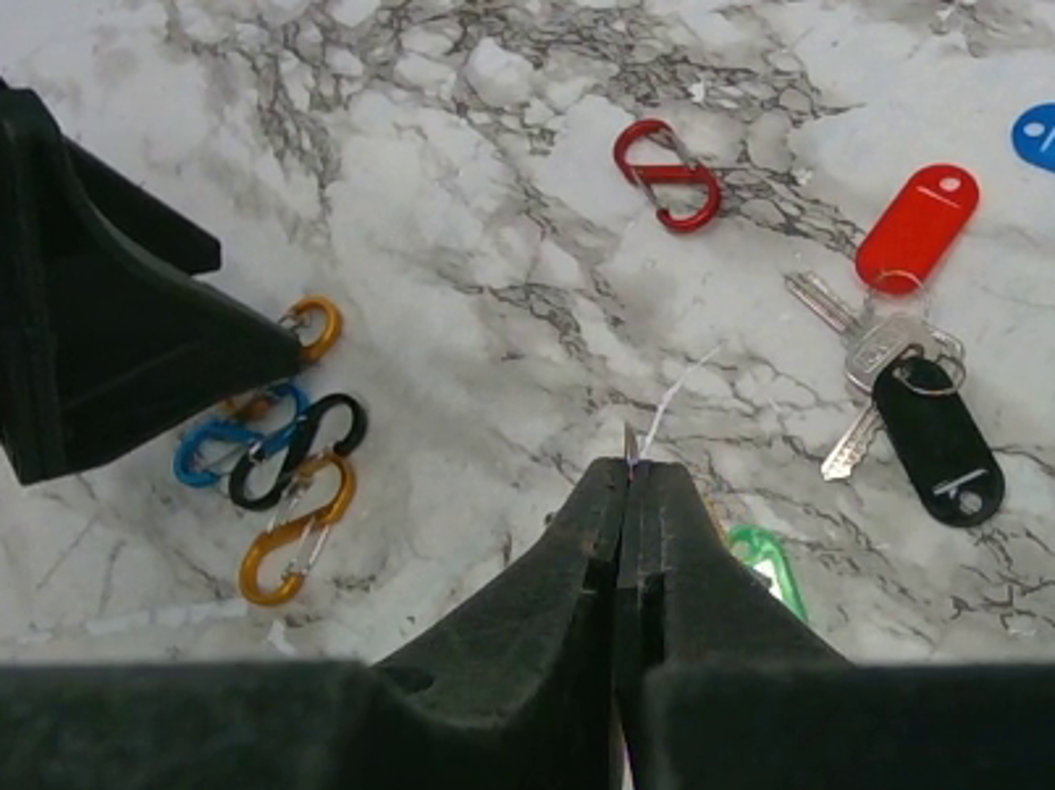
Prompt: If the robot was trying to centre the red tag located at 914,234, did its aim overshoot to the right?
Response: No

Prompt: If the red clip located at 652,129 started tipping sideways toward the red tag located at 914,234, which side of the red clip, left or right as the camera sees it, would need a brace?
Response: Right

